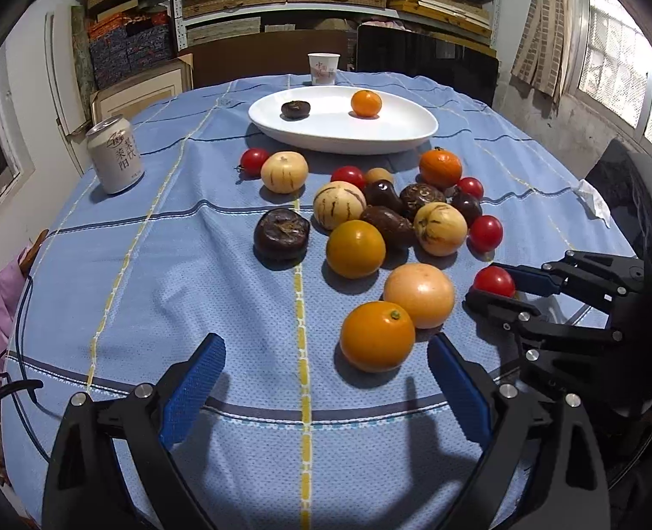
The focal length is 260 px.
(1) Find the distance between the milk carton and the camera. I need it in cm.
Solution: no milk carton in view
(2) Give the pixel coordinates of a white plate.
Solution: (342,131)
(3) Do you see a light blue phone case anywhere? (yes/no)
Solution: no
